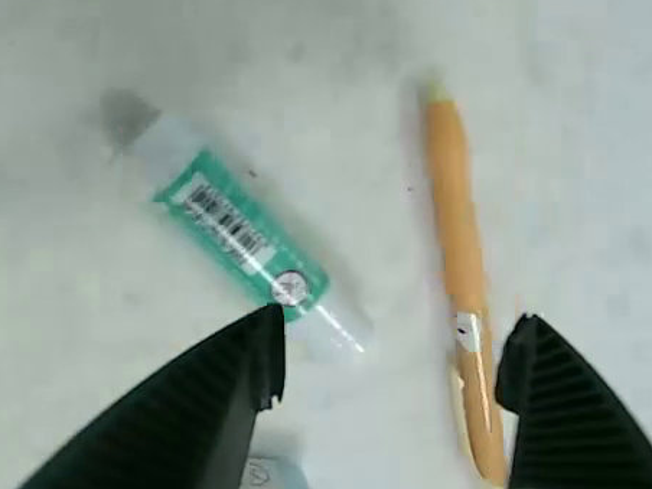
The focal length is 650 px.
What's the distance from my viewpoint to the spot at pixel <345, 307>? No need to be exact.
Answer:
About 8 in
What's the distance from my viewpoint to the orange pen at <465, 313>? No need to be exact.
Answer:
About 8 in
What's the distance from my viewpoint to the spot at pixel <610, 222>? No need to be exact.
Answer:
About 9 in
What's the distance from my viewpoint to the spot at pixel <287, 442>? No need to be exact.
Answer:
About 8 in
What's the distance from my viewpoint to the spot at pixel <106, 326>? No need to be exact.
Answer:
About 7 in
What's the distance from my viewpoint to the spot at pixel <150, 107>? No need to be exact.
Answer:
About 7 in
